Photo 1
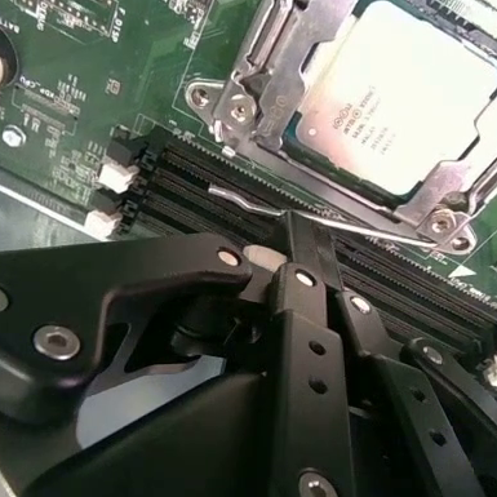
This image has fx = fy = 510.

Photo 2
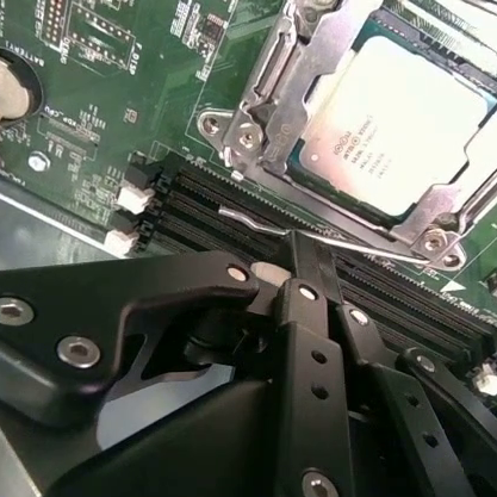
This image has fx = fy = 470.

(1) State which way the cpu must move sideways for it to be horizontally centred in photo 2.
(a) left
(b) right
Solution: a
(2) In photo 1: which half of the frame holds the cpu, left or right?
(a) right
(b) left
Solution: a
